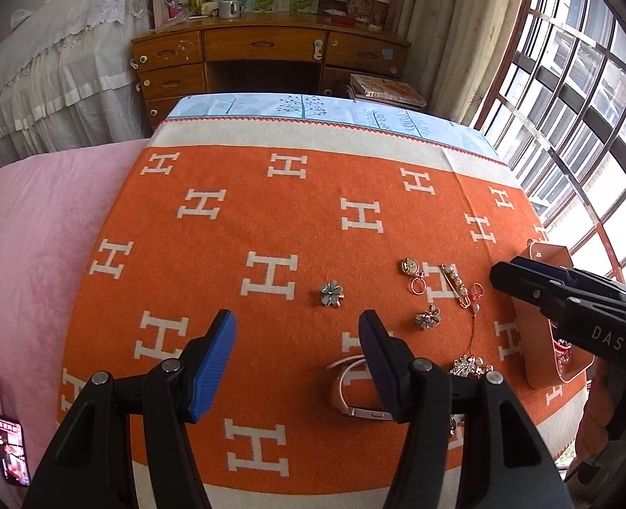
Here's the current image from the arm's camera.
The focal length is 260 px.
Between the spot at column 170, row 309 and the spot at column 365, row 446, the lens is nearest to the spot at column 365, row 446.
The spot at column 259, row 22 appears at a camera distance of 688mm.
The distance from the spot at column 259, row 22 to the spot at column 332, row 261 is 1031mm.
